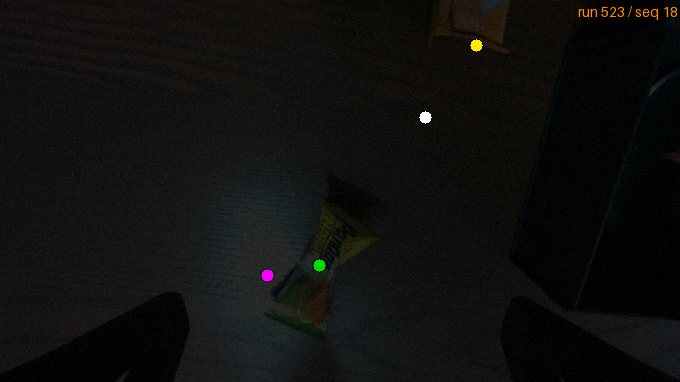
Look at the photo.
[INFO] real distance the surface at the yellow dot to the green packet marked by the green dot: 20.9 cm
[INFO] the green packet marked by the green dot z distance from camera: 27.2 cm
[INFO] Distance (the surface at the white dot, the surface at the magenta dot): 19.0 cm
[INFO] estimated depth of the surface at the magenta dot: 30.5 cm
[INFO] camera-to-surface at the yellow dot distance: 26.1 cm
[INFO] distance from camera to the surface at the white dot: 27.4 cm
